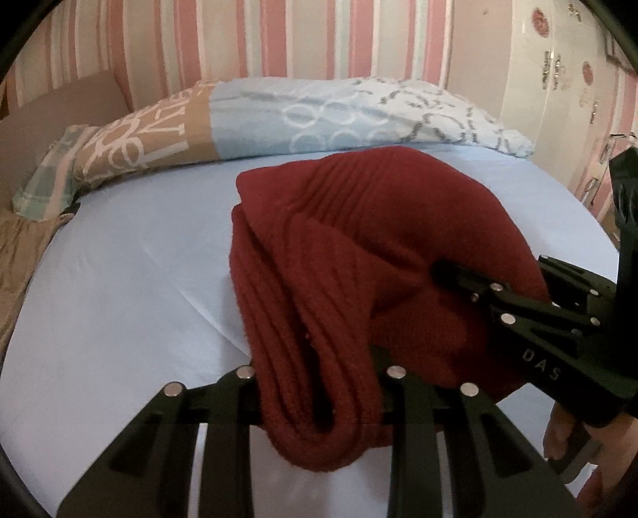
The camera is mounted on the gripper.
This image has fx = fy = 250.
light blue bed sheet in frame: true
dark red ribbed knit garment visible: true
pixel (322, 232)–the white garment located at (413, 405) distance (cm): not in view
